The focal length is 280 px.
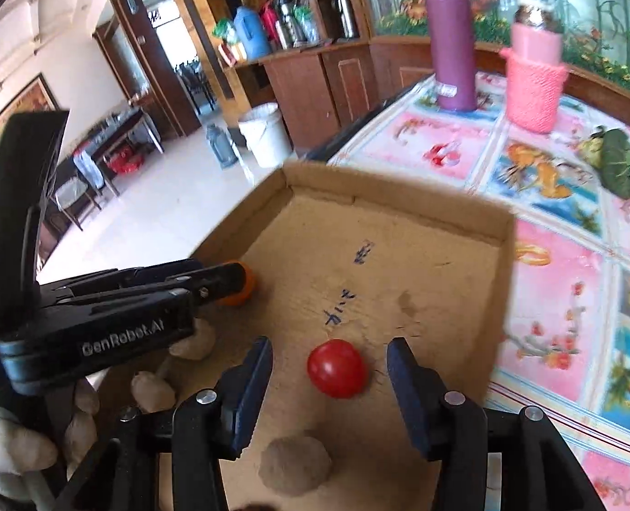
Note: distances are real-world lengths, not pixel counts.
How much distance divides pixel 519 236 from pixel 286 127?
180.1cm

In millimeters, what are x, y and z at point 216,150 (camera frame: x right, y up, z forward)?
(-746, 800, 1924)

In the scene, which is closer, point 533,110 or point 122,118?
point 533,110

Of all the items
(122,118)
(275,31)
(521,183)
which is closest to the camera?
(521,183)

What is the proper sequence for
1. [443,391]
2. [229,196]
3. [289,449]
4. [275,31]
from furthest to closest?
[229,196], [275,31], [289,449], [443,391]

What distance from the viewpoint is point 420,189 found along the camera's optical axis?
0.187 metres

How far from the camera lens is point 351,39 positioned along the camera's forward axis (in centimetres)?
108.0

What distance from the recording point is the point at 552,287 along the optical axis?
0.142 m

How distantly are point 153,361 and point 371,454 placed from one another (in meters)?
0.168

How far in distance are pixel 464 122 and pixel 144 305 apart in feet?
1.258

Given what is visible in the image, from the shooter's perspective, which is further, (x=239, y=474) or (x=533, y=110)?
(x=533, y=110)

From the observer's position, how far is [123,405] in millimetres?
155

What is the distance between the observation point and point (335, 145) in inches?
12.26

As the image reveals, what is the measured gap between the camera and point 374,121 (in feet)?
1.070

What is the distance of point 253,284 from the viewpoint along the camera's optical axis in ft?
0.653

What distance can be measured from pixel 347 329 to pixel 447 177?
17.4cm

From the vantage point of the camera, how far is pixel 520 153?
0.773 ft

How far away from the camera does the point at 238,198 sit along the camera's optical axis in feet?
5.628

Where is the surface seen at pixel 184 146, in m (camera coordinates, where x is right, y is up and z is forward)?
(-1.528, 1.280, 2.842)

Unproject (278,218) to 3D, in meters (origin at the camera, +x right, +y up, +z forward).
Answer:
(-0.034, 0.034, 0.254)

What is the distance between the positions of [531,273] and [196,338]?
237 millimetres

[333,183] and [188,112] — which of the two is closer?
[333,183]

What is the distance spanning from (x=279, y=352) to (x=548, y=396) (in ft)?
0.560
